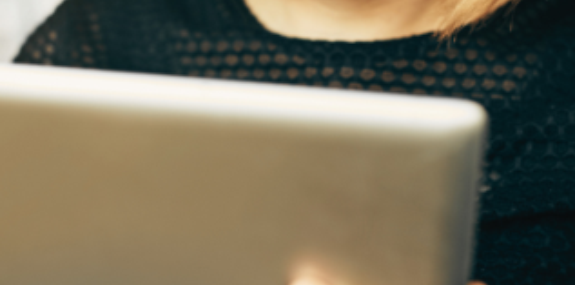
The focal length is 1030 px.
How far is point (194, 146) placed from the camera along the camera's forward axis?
1.40ft

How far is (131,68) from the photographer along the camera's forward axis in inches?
32.2

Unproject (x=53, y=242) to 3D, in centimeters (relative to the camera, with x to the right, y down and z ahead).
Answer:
(-11, 5, 46)

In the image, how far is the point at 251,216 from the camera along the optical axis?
436mm

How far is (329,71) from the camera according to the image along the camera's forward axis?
0.76 meters

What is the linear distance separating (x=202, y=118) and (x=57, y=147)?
68 mm

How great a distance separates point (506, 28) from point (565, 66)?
0.05m

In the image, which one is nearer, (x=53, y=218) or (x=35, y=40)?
(x=53, y=218)

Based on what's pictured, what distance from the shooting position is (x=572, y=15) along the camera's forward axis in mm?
787

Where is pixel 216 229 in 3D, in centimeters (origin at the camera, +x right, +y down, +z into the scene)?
(-3, 4, 44)

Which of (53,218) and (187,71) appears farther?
(187,71)

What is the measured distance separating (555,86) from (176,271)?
0.39m

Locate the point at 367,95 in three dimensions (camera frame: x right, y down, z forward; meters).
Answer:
(0.03, -0.02, 0.41)

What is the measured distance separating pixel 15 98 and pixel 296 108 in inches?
4.8

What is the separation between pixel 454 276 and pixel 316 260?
2.2 inches

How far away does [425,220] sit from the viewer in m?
0.42

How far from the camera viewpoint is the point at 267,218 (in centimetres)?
44

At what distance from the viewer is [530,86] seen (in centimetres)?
75

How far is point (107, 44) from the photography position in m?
0.82

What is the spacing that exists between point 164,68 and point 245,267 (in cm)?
38

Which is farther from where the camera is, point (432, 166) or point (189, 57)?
point (189, 57)
